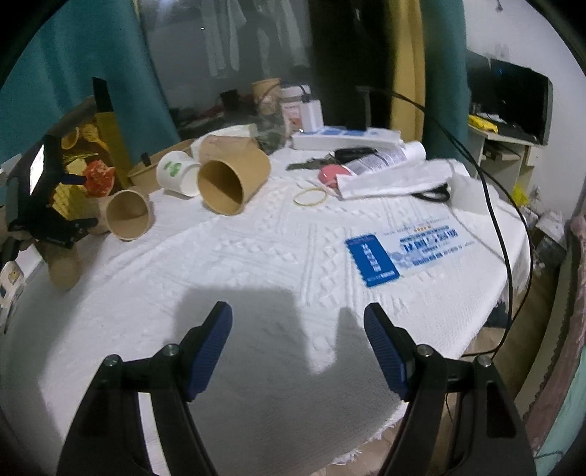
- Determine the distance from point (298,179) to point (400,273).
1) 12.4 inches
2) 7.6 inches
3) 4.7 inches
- 2)
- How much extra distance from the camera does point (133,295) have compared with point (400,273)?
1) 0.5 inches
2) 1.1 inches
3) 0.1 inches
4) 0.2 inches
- 2)
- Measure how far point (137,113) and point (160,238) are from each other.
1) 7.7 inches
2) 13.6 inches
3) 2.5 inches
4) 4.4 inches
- 2)
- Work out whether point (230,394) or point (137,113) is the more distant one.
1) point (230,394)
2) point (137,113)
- 2)
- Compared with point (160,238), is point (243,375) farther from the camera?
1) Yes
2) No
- 2)
